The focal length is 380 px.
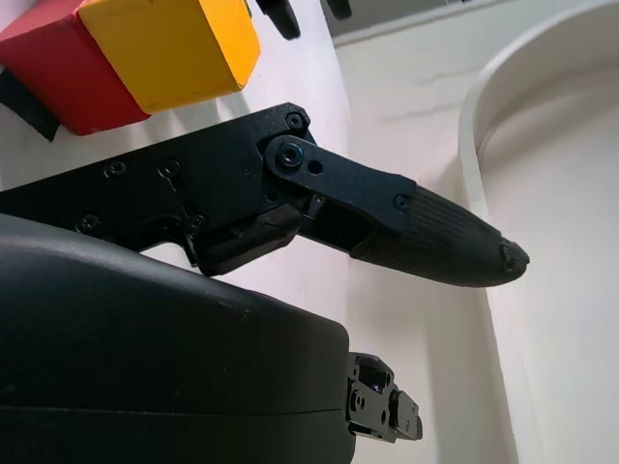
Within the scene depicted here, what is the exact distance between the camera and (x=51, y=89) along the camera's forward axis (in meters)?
0.17

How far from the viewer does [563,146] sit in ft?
2.53

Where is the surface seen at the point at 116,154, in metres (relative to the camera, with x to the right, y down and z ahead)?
(-0.114, -0.045, 0.213)

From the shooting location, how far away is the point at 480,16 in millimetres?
1024

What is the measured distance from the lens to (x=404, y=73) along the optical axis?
0.99 m

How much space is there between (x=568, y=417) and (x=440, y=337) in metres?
0.21

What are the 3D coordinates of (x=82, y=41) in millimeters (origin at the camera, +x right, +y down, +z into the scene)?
(-92, -75, 147)

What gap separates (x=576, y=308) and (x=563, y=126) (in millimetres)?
403

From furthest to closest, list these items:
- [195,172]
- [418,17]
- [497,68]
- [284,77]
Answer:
1. [418,17]
2. [497,68]
3. [284,77]
4. [195,172]

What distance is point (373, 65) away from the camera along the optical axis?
1.04m

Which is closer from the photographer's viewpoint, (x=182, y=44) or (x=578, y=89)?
(x=182, y=44)

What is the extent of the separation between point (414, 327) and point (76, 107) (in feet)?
2.13

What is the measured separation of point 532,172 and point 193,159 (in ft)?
2.74

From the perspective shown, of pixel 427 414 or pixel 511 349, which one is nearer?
pixel 511 349

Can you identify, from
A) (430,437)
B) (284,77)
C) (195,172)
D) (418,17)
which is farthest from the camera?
(418,17)

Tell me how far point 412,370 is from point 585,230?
15.64 inches

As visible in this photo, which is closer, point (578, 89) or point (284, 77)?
point (284, 77)

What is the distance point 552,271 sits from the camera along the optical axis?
2.163ft

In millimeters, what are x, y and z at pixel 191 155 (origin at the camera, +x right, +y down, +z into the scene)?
(-28, -17, 83)

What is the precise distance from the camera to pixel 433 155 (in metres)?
0.85

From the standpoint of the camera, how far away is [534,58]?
0.78 m

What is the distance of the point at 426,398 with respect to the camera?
25.34 inches

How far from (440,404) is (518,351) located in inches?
6.75
